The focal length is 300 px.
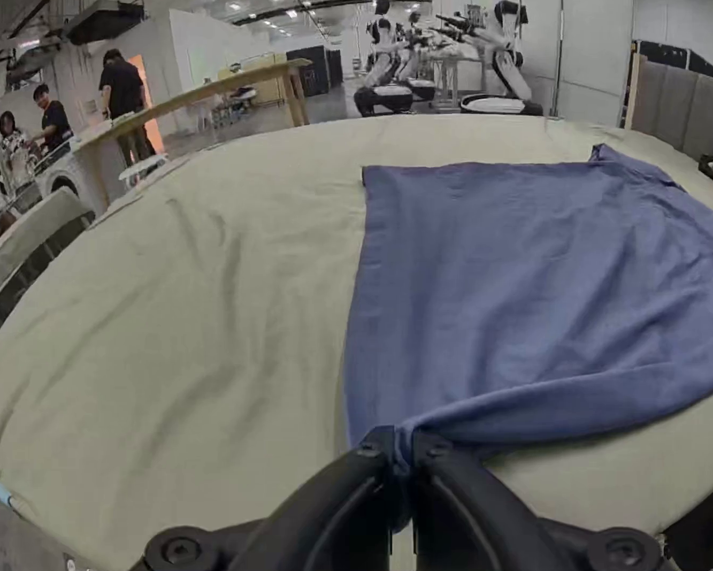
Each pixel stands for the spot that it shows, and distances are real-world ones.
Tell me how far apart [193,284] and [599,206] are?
0.499 m

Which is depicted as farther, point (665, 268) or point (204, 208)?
point (204, 208)

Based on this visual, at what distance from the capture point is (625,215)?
0.281 meters

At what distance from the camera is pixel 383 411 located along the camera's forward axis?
16.9cm

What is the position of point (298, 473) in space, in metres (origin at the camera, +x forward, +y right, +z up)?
(0.146, -0.035, -0.102)

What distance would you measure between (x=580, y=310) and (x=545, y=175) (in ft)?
0.951

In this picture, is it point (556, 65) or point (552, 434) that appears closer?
point (552, 434)

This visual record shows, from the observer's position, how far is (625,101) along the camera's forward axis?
1.586 m

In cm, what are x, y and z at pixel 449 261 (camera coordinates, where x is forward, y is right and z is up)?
(26.2, 8.2, 2.1)

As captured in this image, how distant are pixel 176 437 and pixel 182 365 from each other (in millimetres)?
62

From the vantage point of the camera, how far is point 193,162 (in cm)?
85.8

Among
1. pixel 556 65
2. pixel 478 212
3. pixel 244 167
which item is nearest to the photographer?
pixel 478 212

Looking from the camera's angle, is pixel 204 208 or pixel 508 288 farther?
pixel 204 208

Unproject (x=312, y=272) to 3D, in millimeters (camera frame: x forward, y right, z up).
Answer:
(281, -41, 12)

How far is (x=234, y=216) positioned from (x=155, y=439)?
1.072 ft

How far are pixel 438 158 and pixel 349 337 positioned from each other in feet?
1.390

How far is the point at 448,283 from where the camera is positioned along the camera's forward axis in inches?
9.53

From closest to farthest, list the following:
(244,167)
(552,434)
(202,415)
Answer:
(552,434), (202,415), (244,167)

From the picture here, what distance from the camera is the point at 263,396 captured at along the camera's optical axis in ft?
0.614

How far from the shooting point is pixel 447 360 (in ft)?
0.614

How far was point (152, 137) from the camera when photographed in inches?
202.84

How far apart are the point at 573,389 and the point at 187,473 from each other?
0.232m

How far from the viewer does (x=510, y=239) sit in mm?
272
